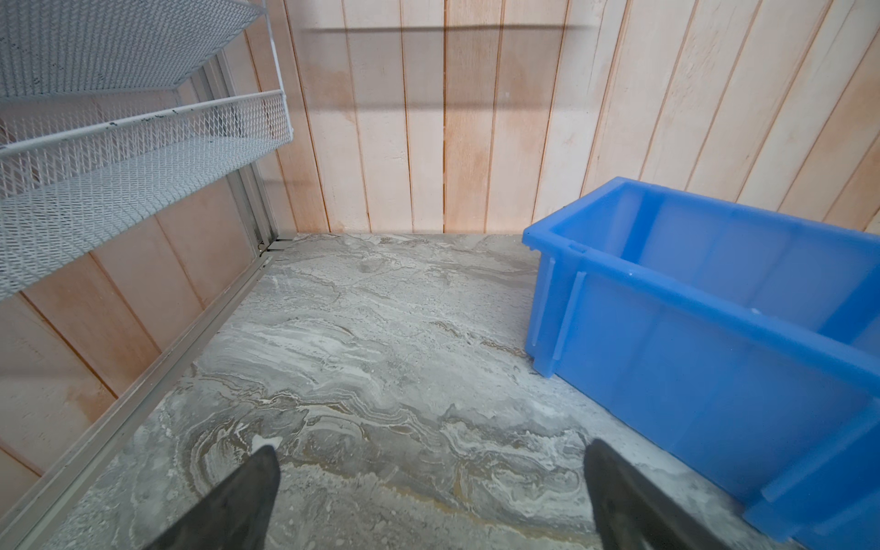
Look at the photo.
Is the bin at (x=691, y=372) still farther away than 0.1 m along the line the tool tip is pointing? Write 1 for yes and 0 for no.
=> 0
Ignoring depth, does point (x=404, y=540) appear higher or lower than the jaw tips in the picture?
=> Lower.
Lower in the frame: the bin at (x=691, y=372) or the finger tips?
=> The finger tips.
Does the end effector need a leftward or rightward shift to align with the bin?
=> Right.
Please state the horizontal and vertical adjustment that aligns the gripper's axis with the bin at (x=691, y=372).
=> Right: 0.145 m, then down: 0.030 m.
